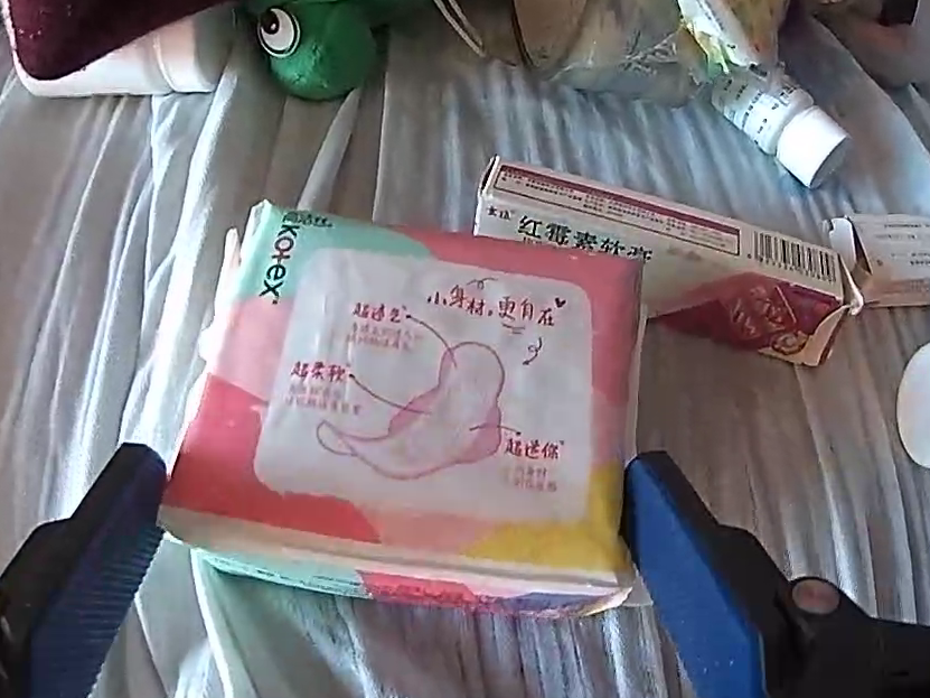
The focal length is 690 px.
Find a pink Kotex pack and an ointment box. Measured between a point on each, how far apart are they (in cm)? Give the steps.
Pink Kotex pack: at (424, 400), depth ≈ 11.5 cm
Ointment box: at (659, 254), depth ≈ 15.6 cm
Difference across the image ≈ 6.4 cm
Depth difference = 15.6 − 11.5 = 4.1 cm
Total distance = √(difference across the image² + depth difference²) = √(6.4² + 4.1²) = 7.6 cm
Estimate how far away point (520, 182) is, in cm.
16.9
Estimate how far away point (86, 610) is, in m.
0.08
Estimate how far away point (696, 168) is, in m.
0.21
